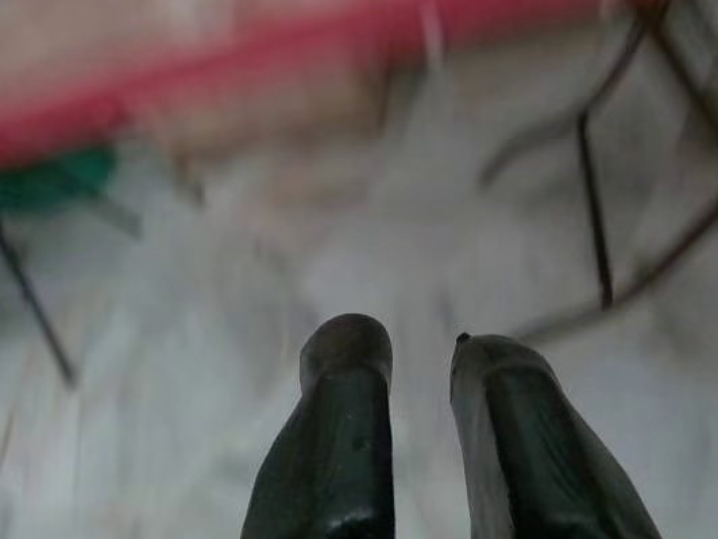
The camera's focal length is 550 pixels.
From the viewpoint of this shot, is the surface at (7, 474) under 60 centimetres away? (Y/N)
N.
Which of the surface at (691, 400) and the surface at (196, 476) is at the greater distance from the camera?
The surface at (196, 476).
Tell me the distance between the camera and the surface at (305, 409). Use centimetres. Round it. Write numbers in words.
Seven centimetres.
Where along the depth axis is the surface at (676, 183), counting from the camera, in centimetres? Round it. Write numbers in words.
Eighty-eight centimetres.
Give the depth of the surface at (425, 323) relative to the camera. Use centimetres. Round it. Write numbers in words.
Ninety centimetres.
